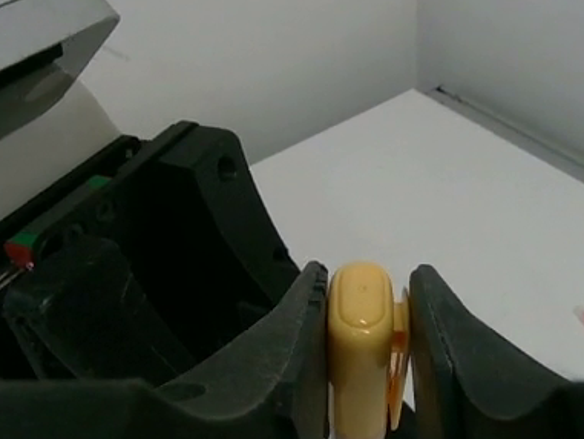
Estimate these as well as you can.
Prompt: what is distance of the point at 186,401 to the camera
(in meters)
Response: Approximately 0.075 m.

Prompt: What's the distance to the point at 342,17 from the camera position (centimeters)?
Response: It's roughly 79.1 cm from the lens.

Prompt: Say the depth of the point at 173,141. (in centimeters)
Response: Approximately 15.9 cm.

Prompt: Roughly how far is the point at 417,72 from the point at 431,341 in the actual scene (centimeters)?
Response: Best guess: 86.4 cm.

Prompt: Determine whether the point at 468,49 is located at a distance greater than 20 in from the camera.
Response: Yes

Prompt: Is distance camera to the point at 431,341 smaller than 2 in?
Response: No

